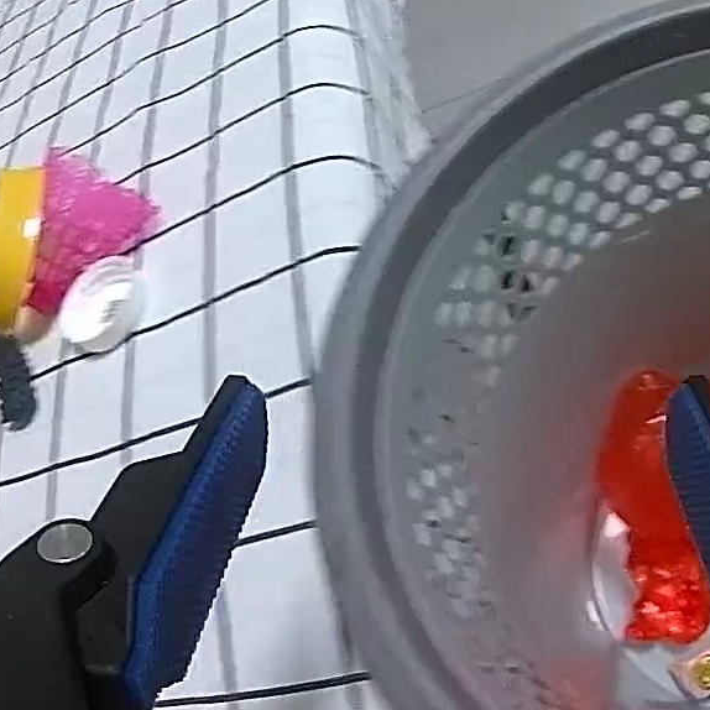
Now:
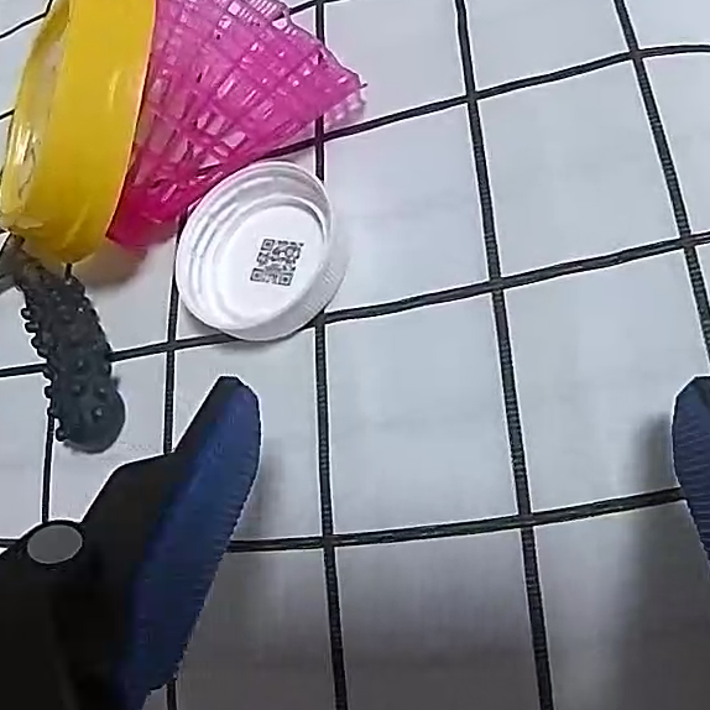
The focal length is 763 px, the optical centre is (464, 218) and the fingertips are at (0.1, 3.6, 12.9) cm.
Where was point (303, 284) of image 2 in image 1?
[120, 320]
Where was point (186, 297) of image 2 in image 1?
[67, 334]
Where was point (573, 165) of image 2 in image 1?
[251, 234]
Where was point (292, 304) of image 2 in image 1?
[112, 331]
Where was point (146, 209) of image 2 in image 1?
[49, 292]
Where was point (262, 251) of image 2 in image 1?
[108, 306]
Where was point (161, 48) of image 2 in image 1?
[51, 206]
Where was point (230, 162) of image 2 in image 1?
[89, 261]
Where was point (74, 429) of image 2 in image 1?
[10, 418]
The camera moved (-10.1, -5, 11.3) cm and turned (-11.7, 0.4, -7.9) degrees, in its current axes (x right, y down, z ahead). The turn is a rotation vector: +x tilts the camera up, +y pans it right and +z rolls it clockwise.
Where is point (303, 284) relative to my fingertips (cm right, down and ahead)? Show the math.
Same point in image 1: (120, 320)
Lens distortion: too large to triangulate
Depth ~ 16.3 cm
Right of the camera = (x - centre x) * depth / focal length = (303 - 464) * 16.3 / 763 = -3.4 cm
Down from the camera = (y - centre y) * depth / focal length = (284 - 218) * 16.3 / 763 = 1.4 cm
From the fingertips = (right, down, depth) - fingertips = (-3.4, 1.4, 16.3) - (0.1, 3.6, 12.9) = (-3.5, -2.2, 3.4) cm
Is that point where the fingertips would close? no
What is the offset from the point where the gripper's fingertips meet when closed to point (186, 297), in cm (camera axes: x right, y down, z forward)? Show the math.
Same point in image 1: (67, 334)
Lens distortion: large, but it mostly cancels out here
With the camera's turn undone = (67, 334) rotated by (11.7, -0.4, 7.9) degrees = (60, 122)
Parallax in y = 122 - 297 = -175 px
Pixels from centre = 122 - 218 = -96 px
Depth = (focal length * move down - pixels from centre * move ahead) / parallax = (763 * (-5) - (-96) * 11.3) / (-175) = (-3815 - (-1084.8)) / (-175) = -2730.2 / (-175) = 15.6 cm
Right of the camera ~ -6.0 cm
Down from the camera ~ 1.7 cm
From the fingertips = (right, down, depth) - fingertips = (-6.0, 1.7, 15.6) - (0.1, 3.6, 12.9) = (-6.1, -1.9, 2.7) cm
Is that point where the fingertips would close? no
